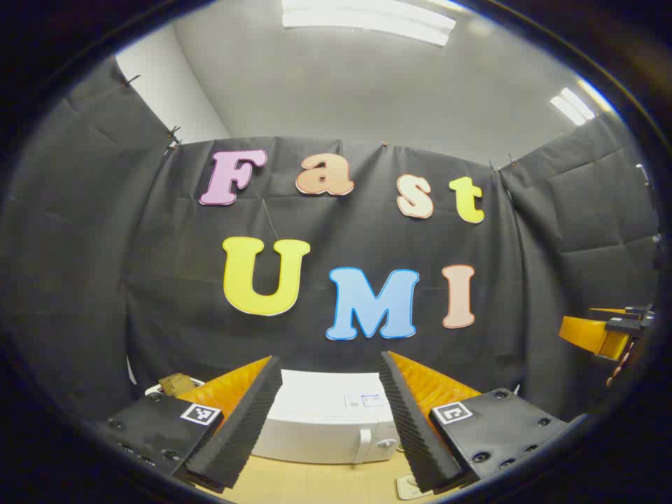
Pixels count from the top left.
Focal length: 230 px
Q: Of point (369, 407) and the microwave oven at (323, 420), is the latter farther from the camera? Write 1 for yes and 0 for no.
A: 0
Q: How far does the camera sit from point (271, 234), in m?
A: approx. 0.833 meters
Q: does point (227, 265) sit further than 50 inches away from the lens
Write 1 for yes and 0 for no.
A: 0
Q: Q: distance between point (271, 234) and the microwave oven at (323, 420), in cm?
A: approx. 72.3 centimeters
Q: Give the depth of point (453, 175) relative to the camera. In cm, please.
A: approx. 104.1 centimeters
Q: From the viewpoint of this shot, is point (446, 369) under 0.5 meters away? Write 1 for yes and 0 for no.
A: 0
